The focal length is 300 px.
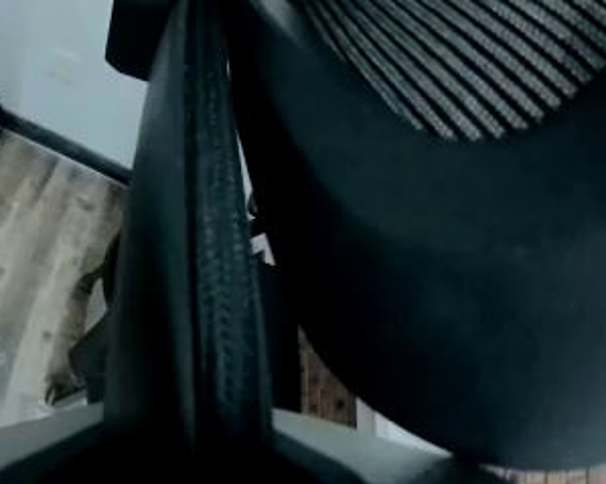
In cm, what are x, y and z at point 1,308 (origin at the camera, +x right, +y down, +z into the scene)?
(-85.6, 21.0, 59.1)

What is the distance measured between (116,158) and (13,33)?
583 mm

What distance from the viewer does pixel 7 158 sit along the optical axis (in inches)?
28.53

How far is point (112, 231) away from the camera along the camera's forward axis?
3.299 feet

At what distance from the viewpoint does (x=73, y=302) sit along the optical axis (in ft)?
2.611

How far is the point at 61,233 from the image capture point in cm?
83.1

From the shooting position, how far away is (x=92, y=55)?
0.668 m

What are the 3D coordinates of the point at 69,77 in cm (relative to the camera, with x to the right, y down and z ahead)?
(-68.4, -53.9, 69.7)

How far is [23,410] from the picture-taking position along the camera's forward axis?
0.553m

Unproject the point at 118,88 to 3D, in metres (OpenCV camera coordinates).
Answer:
(-0.545, -0.503, 0.780)

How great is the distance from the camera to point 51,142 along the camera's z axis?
84.9 centimetres

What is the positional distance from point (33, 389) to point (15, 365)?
9.3 centimetres

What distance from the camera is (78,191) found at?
0.932 m

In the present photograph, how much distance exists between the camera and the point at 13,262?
662 millimetres

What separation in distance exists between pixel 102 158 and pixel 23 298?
0.616m
